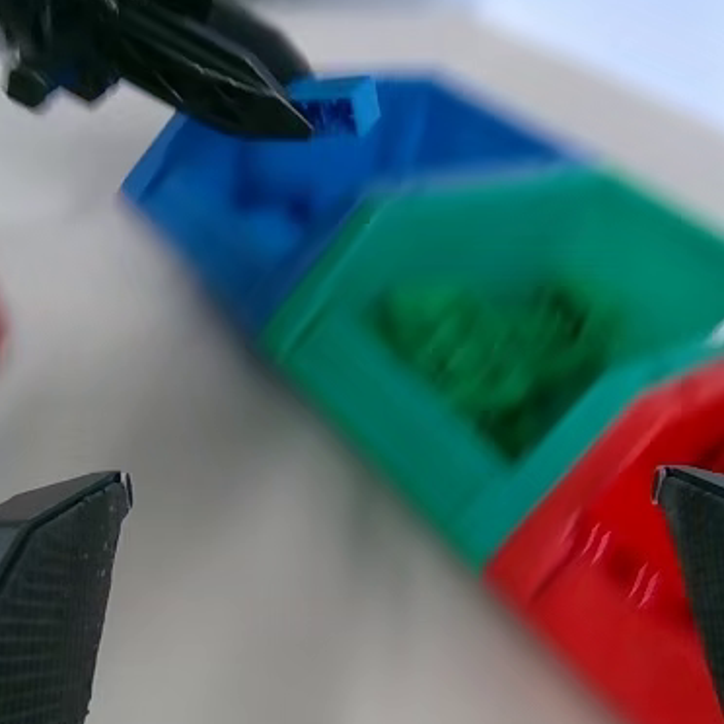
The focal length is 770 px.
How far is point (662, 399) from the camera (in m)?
0.21
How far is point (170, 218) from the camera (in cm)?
31.5
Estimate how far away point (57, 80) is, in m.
0.26
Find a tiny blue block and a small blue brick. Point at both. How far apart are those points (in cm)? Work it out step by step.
Tiny blue block: pixel (242, 232), depth ≈ 29.7 cm
Small blue brick: pixel (341, 106), depth ≈ 24.6 cm
Offset across the image ≈ 4.8 cm
Depth offset = 29.7 − 24.6 = 5.1 cm
Distance = √(offset across the image² + depth offset²) = √(4.8² + 5.1²) = 7.0 cm
